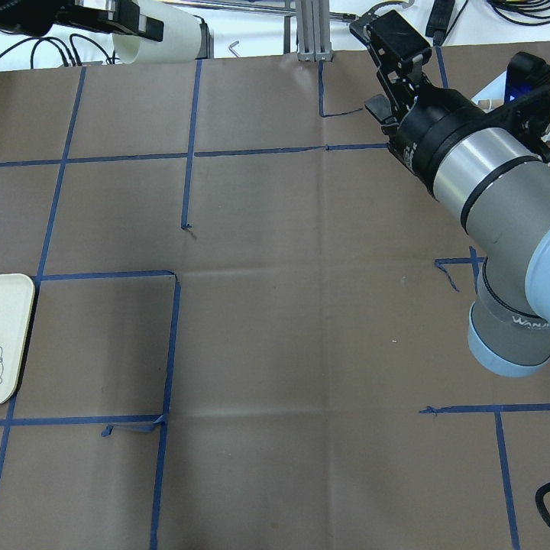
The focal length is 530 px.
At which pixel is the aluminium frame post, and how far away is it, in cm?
(313, 17), 97.4 cm
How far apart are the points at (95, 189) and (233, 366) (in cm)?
43.5
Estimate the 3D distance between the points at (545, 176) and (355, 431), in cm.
50.6
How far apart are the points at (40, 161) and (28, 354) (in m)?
0.38
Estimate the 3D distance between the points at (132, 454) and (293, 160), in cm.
56.0
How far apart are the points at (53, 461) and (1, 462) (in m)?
0.08
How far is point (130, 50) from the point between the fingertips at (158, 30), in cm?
6.0
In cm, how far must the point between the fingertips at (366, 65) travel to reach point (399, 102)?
9.2
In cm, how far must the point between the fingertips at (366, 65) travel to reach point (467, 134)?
17.3
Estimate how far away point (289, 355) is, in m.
0.83
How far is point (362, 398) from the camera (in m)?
0.79
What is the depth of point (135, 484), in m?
0.76
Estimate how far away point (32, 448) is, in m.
0.79
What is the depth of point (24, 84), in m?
1.09
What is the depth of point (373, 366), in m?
0.81
